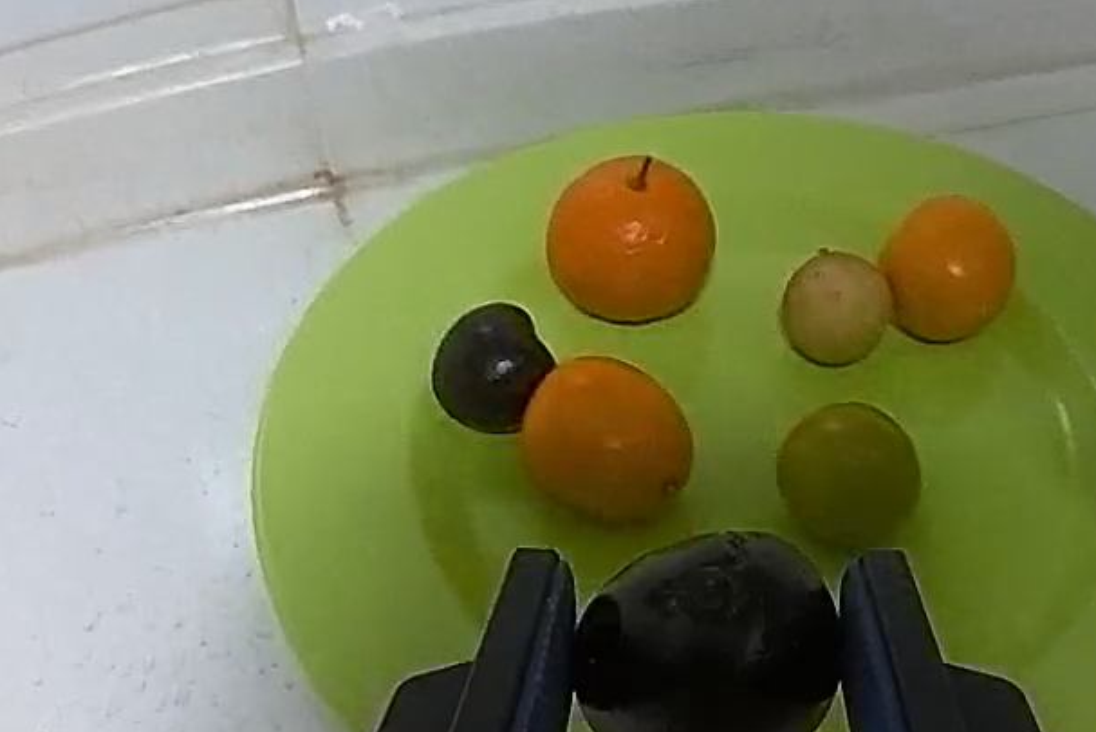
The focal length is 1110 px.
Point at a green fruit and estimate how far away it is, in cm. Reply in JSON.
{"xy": [844, 463], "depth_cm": 21.4}
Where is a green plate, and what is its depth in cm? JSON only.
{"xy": [1084, 544], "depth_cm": 22.0}
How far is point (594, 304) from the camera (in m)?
0.263
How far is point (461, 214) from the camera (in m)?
0.279
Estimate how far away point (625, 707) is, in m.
0.111
